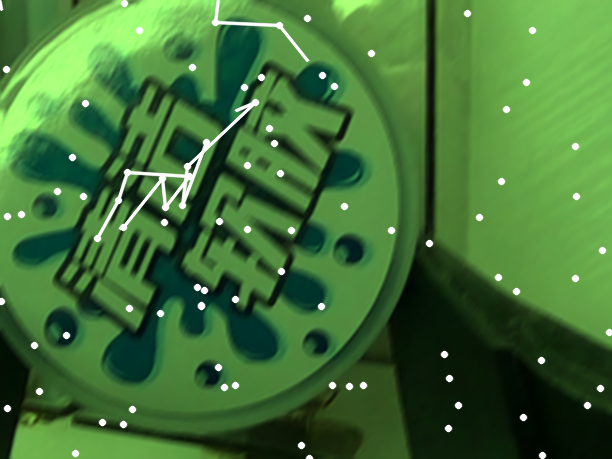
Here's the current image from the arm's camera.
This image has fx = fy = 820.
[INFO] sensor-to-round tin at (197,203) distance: 0.111 m
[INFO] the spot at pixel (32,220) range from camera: 0.112 m
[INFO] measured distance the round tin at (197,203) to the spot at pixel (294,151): 0.015 m
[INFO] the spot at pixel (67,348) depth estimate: 0.112 m
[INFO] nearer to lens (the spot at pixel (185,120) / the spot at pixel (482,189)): The spot at pixel (185,120)
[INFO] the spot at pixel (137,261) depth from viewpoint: 0.112 m
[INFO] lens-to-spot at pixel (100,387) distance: 0.113 m
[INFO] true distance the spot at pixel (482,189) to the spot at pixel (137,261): 0.126 m
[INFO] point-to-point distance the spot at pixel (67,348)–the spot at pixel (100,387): 0.007 m
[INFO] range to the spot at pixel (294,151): 0.111 m
